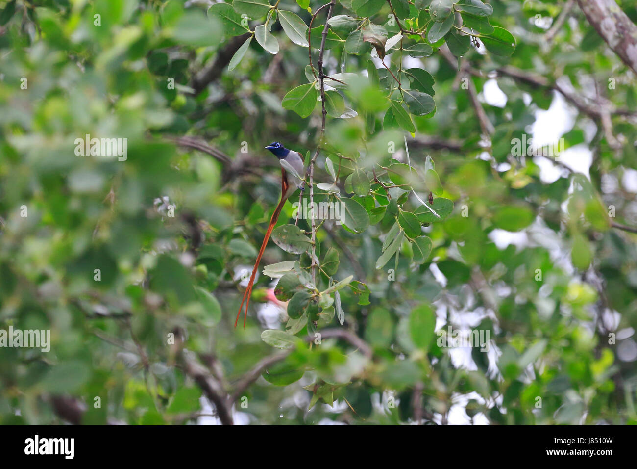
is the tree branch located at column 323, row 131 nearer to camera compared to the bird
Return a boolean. true
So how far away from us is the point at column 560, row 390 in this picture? roughly 136.2 centimeters
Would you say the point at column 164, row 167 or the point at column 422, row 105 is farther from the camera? the point at column 422, row 105
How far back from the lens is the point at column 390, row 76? roughly 102.4 centimeters
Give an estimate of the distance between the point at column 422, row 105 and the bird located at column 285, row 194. roughly 27.7 centimeters
